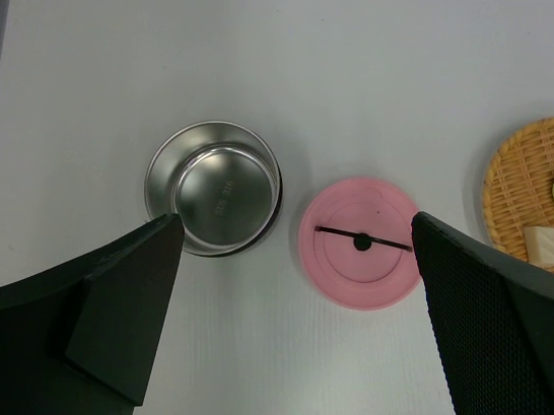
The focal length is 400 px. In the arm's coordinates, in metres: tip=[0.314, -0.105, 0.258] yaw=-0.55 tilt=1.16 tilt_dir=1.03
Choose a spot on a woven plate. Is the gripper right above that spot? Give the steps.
Woven plate: pixel (526, 165)
Spot straight below the gripper: (303, 263)
Gap right in the picture ≈ 0.217 m
Gap up in the picture ≈ 0.091 m
Picture right, in the arm's axes = (cos(yaw), sin(yaw)) = (cos(-0.55), sin(-0.55)) = (0.853, -0.523)
Picture up, in the arm's axes = (-sin(yaw), cos(yaw)) = (0.523, 0.853)
Move = gap right × picture right + gap up × picture up = 0.217 × (0.853, -0.523) + 0.091 × (0.523, 0.853) = (0.233, -0.036) m
New position = tip + move = (0.314, -0.105) + (0.233, -0.036) = (0.547, -0.141) m
Distance to move = √(0.233² + (-0.036)²) = 0.236 m
Lined up (within 0.02 m)? 0.236 ≥ 0.02, so no
